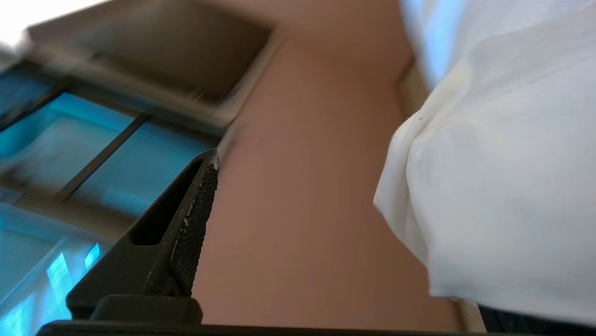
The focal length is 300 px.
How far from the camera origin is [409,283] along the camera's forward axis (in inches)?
42.70

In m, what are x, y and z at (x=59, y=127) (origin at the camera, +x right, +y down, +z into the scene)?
(-0.866, -0.159, 1.082)

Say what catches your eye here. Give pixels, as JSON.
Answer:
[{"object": "window", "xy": [92, 159]}]

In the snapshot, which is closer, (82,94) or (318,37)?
(82,94)

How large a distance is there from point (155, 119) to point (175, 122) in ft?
0.27

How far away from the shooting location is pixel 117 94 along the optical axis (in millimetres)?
1203

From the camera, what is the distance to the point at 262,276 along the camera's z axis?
3.056 ft

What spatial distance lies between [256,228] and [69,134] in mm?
754

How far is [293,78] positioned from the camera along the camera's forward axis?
6.170ft

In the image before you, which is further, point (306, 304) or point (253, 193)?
point (253, 193)

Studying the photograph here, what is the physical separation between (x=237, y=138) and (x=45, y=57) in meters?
0.76

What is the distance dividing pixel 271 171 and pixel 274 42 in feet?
4.28

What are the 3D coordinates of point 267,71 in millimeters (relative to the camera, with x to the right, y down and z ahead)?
(-195, -609, 1841)

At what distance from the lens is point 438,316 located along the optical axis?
1.03m

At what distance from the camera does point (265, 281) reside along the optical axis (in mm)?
923

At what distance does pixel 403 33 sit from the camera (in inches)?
88.38

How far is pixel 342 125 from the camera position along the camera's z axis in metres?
1.69

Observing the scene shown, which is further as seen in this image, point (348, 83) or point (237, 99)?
point (348, 83)
